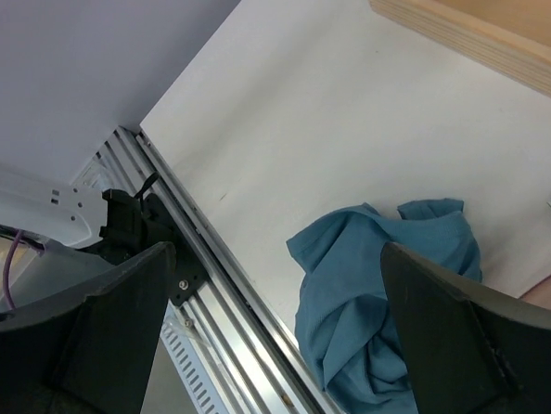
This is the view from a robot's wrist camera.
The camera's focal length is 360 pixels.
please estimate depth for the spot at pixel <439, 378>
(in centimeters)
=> 9.7 cm
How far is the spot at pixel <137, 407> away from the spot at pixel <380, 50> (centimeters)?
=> 50.3 cm
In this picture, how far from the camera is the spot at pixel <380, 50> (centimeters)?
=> 49.0 cm
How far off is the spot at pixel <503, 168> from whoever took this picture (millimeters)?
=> 376 mm
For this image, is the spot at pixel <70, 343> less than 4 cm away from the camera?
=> no
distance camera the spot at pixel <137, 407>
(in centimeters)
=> 11.4 cm
